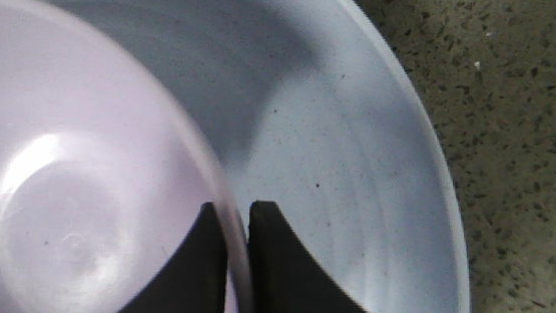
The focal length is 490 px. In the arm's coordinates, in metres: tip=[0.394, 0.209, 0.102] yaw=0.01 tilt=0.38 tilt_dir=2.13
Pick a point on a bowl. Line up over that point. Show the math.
Bowl: at (55, 142)
Where the gripper would land: (240, 236)
Error right in the image ≈ -0.064 m
Error up in the image ≈ 0.018 m
Image right, in the arm's axes = (cos(yaw), sin(yaw)) = (cos(0.01), sin(0.01)) = (1.000, 0.010)
Image up, in the arm's axes = (-sin(yaw), cos(yaw)) = (-0.010, 1.000)
Move = error right × image right + error up × image up = -0.064 × (1.000, 0.010) + 0.018 × (-0.010, 1.000) = (-0.064, 0.017) m
Goal = tip + move = (0.394, 0.209) + (-0.064, 0.017) = (0.330, 0.226) m
Distance to move = √((-0.064)² + 0.017²) = 0.066 m
Already lined up (within 0.02 m)? 0.066 ≥ 0.02, so no
